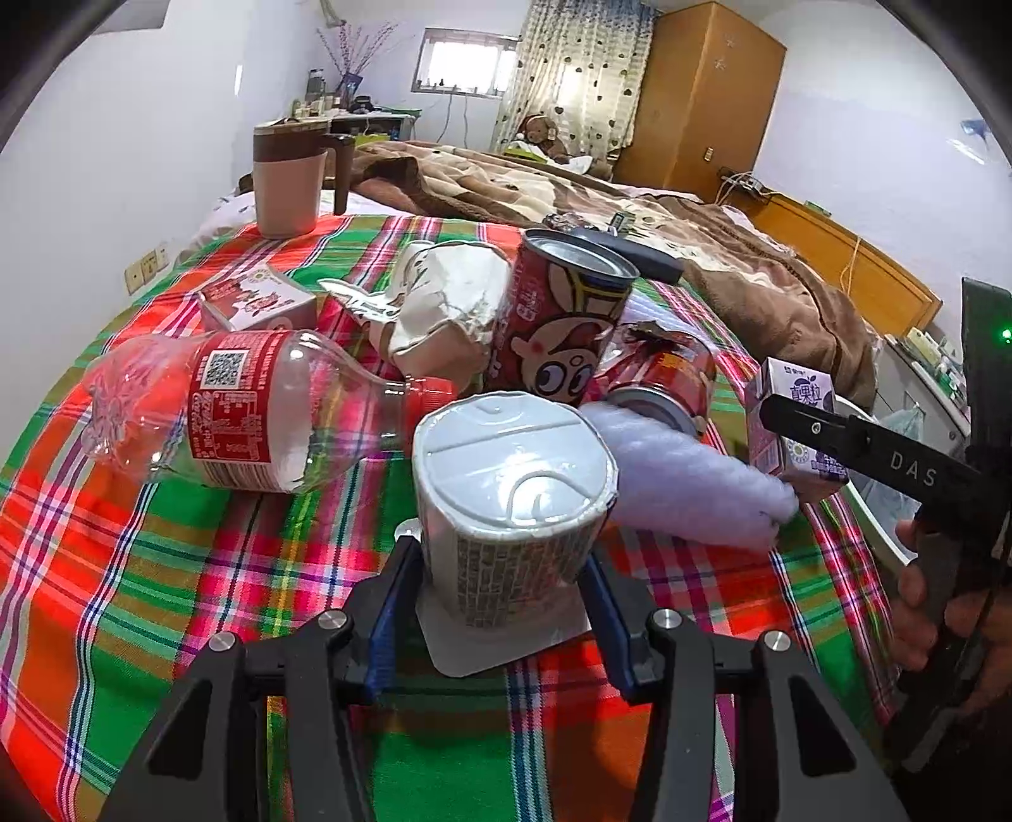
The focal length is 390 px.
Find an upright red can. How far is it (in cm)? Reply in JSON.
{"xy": [563, 317], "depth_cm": 14.0}
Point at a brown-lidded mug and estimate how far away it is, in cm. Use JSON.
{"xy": [291, 177], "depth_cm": 28.2}
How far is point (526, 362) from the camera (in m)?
0.16
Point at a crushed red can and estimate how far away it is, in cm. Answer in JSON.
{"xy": [665, 380], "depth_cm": 15.2}
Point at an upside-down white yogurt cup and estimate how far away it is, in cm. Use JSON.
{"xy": [513, 494], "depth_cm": 8.0}
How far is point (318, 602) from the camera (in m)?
0.11
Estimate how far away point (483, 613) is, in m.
0.10
